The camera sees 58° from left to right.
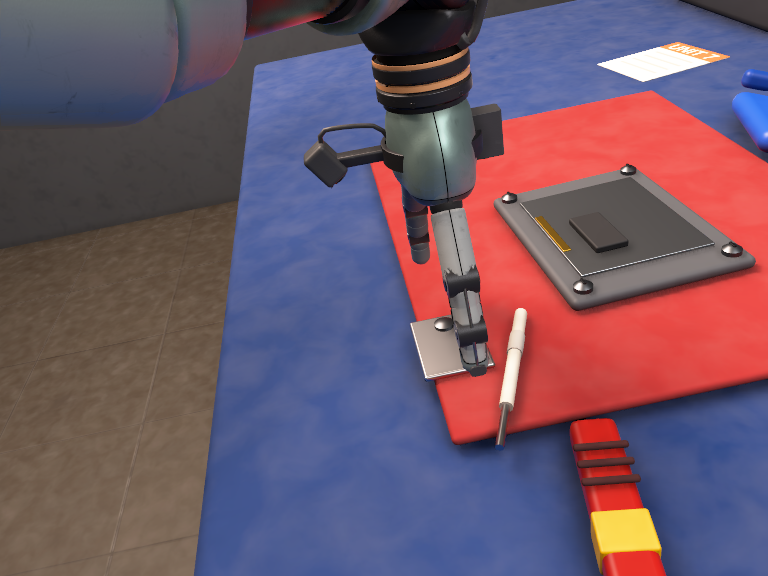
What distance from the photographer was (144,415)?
72.03 inches

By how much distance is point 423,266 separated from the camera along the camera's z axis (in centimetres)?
66.3

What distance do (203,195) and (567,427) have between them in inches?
102.03

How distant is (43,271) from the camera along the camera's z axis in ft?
8.67

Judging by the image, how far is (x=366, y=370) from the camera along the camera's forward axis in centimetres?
56.7

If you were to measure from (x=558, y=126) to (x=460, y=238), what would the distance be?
0.53m

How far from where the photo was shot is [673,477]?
1.416 feet

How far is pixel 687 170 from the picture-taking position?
737mm

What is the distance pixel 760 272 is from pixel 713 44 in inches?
27.06

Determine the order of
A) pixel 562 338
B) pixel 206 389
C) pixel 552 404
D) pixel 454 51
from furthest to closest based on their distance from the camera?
1. pixel 206 389
2. pixel 562 338
3. pixel 552 404
4. pixel 454 51

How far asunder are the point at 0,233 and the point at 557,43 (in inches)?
97.60

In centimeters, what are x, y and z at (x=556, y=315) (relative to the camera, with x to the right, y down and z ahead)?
(14.0, 2.2, 56.6)

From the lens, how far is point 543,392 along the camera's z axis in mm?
494

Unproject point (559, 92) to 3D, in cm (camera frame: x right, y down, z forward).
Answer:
(26.1, -29.1, 103.7)

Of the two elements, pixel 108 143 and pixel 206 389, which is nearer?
pixel 206 389

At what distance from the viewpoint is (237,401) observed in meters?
0.56

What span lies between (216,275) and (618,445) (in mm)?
2101

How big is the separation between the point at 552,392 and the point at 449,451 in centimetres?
8.5

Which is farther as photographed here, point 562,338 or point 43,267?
point 43,267

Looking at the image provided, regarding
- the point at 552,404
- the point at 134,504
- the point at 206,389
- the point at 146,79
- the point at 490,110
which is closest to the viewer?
the point at 146,79

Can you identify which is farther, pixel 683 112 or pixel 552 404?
pixel 683 112

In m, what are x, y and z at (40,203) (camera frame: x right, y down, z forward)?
(-1.384, -0.341, 2.803)

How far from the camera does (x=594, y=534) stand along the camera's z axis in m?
0.39
